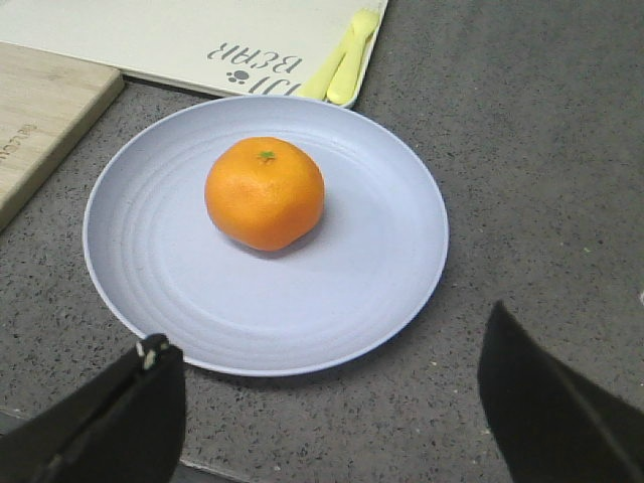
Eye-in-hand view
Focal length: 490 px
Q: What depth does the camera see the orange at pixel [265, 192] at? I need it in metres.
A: Roughly 0.289 metres.
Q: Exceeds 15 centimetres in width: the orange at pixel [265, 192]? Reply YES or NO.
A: NO.
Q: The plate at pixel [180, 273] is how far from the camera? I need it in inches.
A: Roughly 12.3 inches.
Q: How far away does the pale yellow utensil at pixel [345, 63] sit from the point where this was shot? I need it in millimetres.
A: Roughly 455 millimetres.
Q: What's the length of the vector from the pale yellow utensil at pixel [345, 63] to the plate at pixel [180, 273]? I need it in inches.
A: Roughly 10.0 inches.
